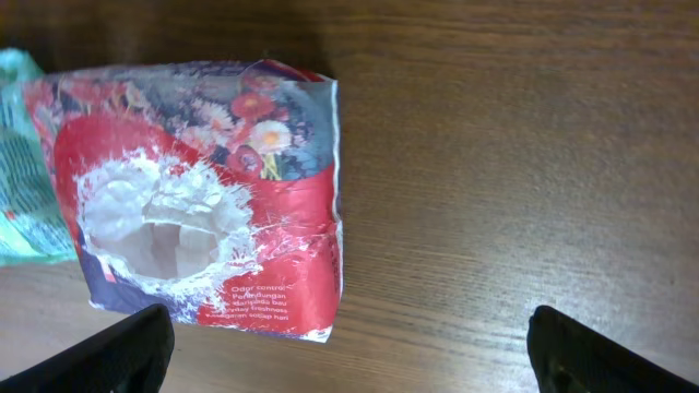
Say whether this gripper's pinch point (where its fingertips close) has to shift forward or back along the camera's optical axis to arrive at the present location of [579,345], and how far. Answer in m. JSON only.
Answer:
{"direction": "back", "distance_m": 0.021}

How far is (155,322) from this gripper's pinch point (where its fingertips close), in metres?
0.048

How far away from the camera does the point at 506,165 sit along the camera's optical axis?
174mm

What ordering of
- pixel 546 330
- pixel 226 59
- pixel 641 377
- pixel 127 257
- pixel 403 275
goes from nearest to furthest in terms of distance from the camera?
pixel 641 377 → pixel 546 330 → pixel 127 257 → pixel 226 59 → pixel 403 275

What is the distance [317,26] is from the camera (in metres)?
0.169

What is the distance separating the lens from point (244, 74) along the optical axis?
12.9 cm

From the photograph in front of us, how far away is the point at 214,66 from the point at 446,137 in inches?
4.31

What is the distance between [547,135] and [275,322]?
0.504 feet

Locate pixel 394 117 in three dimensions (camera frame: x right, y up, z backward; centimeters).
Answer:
(2.4, 3.9, -17.6)

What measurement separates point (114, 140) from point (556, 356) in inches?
6.51

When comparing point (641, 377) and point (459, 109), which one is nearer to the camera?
point (641, 377)

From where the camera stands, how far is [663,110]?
0.507 feet

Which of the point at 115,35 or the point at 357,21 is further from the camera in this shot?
the point at 115,35

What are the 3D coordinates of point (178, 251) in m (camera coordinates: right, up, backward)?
(-0.070, -0.024, -0.148)

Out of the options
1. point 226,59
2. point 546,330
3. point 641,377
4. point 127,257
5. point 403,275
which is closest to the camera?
point 641,377

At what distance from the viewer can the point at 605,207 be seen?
17.2cm

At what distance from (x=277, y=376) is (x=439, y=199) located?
0.172 meters

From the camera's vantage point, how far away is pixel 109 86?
0.450ft

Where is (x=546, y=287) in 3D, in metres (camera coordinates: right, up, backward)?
(0.109, -0.050, -0.192)

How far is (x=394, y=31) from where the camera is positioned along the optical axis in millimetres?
163

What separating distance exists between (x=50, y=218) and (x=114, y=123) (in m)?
0.095

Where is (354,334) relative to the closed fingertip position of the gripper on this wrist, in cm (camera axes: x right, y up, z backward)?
(0.5, -5.4, -13.1)

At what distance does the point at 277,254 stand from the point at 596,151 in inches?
6.04

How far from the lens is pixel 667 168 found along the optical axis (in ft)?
0.530

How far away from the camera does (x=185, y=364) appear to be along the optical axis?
0.866ft

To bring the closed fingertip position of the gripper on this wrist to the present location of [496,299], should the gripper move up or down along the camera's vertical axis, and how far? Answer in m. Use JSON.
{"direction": "down", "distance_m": 0.024}

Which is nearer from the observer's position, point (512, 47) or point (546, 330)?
point (546, 330)
